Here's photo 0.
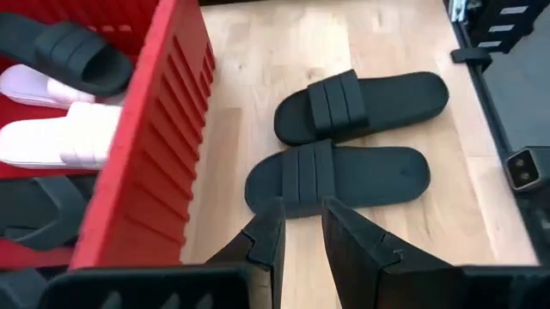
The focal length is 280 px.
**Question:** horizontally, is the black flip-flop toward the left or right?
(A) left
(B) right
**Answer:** B

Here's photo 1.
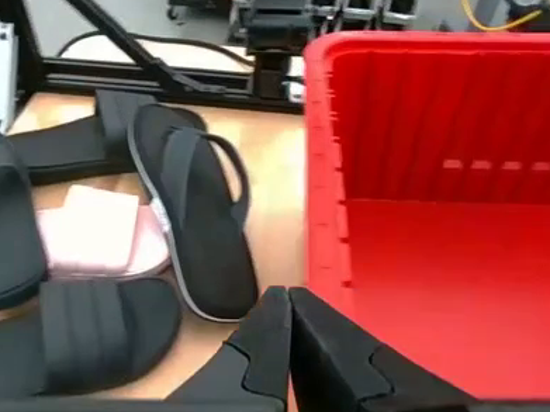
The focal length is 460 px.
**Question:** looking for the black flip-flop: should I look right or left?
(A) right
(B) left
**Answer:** B

